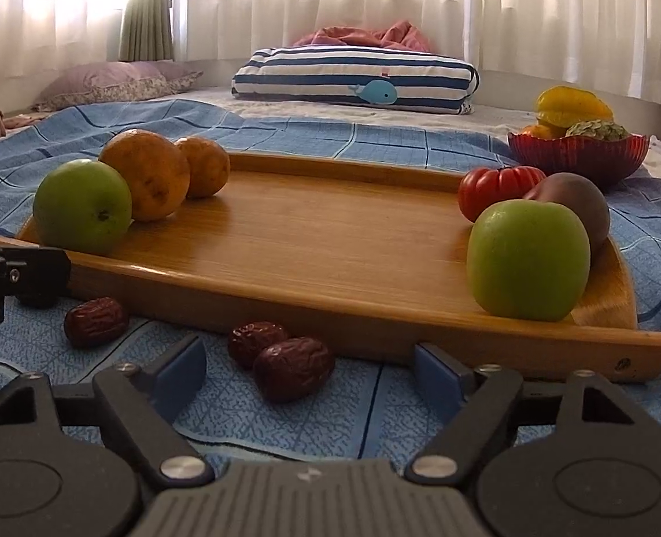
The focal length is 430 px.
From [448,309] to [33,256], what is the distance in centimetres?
18.8

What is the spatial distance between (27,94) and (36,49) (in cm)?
17.4

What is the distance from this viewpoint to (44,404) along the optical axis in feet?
0.225

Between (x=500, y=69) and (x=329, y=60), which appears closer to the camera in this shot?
(x=329, y=60)

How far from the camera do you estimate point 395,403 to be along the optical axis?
15.7cm

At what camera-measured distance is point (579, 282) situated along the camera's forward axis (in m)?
0.163

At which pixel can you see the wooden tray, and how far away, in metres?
[328,241], 0.273 metres

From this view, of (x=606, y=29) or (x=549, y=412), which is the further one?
(x=606, y=29)

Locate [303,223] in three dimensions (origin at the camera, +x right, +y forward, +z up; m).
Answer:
(-0.018, 0.299, 0.031)

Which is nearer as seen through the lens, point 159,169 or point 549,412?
point 549,412

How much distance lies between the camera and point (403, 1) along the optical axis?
59.04 inches

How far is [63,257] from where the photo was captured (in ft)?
0.508

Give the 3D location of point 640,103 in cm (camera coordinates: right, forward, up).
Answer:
(130.9, 136.1, 65.7)

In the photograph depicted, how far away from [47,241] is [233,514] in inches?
8.63

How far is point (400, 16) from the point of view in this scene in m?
1.521

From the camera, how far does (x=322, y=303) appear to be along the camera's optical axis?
6.72 inches

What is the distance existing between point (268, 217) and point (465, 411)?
0.248m

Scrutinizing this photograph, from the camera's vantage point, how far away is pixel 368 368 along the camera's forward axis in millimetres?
175
